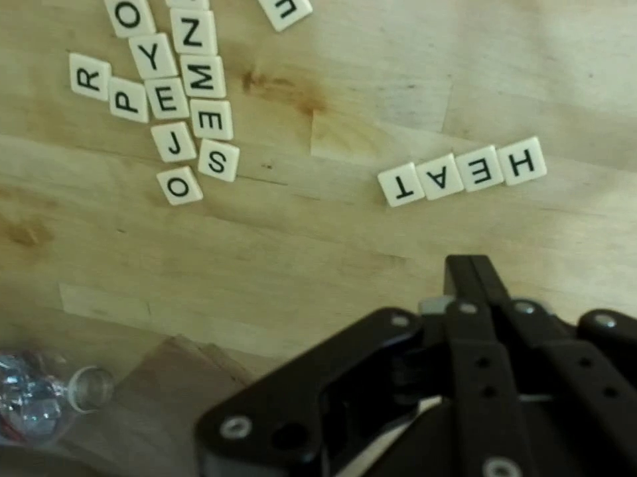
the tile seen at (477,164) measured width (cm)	1.9
